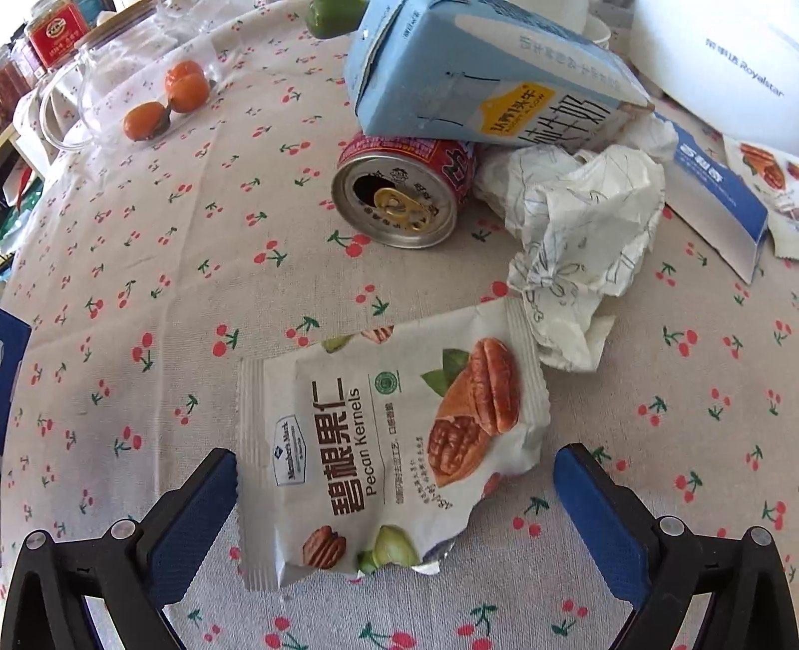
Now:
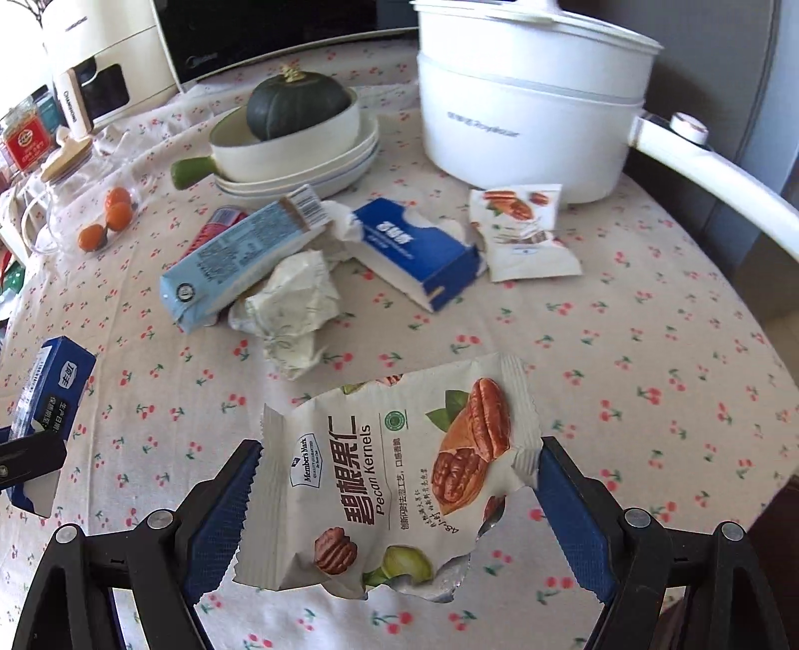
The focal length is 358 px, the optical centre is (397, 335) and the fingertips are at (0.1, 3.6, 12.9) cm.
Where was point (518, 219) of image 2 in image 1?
[770, 186]
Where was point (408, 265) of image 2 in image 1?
[735, 212]
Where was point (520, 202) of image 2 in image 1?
[777, 168]
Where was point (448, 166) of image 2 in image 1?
[685, 97]
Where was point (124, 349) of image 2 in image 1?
[217, 282]
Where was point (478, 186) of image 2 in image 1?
[725, 132]
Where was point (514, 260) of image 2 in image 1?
[792, 235]
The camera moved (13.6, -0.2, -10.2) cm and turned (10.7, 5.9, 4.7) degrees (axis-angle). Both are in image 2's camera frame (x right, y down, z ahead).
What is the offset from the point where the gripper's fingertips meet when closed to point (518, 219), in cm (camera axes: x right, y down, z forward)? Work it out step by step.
In image 1: (770, 186)
Lens distortion: too large to triangulate
Depth ~ 26.4 cm
Right of the camera ~ 9.7 cm
Down from the camera ~ -9.3 cm
Offset = (right, down, depth) - fingertips = (9.7, -9.3, 26.4) - (0.1, 3.6, 12.9) = (9.6, -12.9, 13.5) cm
Would closing now pinch that exact spot? no
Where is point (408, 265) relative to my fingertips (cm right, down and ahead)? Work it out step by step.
In image 1: (735, 212)
Lens distortion: too large to triangulate
Depth ~ 22.5 cm
Right of the camera = (x - centre x) * depth / focal length = (408 - 397) * 22.5 / 358 = 0.7 cm
Down from the camera = (y - centre y) * depth / focal length = (265 - 335) * 22.5 / 358 = -4.4 cm
Offset = (right, down, depth) - fingertips = (0.7, -4.4, 22.5) - (0.1, 3.6, 12.9) = (0.6, -8.0, 9.6) cm
Would closing now pinch that exact spot? no
